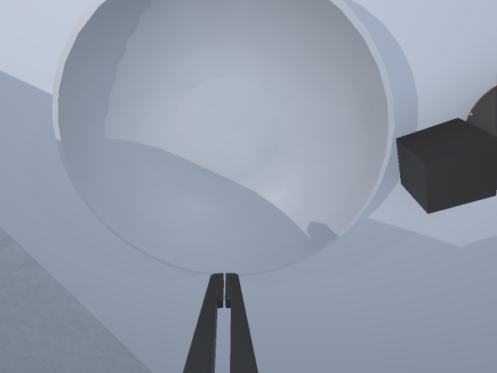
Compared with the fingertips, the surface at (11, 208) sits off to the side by eight inches to the left.
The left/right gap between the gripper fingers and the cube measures six inches to the right.
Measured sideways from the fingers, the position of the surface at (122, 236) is three inches to the left.
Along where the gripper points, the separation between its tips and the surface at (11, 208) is five inches.
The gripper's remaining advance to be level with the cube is three inches.
